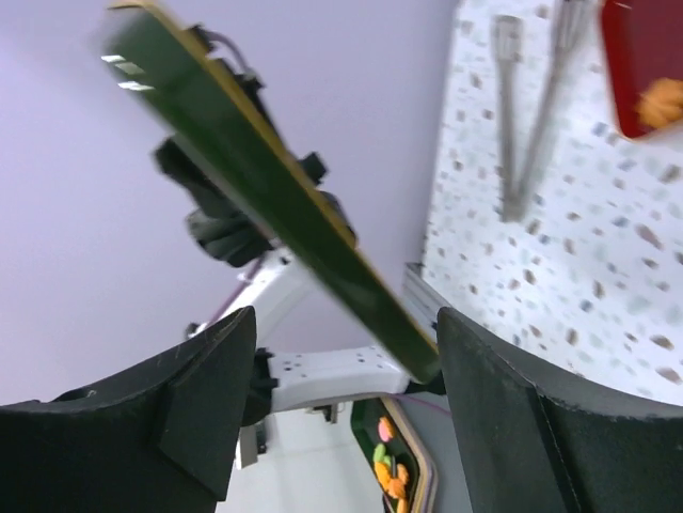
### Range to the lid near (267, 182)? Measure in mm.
The depth is 108 mm.

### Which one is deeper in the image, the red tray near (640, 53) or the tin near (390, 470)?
The tin is more distant.

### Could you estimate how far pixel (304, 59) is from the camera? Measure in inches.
Maybe 27.6 in.

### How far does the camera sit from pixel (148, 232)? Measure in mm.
It's 733 mm away.

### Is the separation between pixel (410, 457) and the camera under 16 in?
no

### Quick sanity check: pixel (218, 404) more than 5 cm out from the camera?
yes

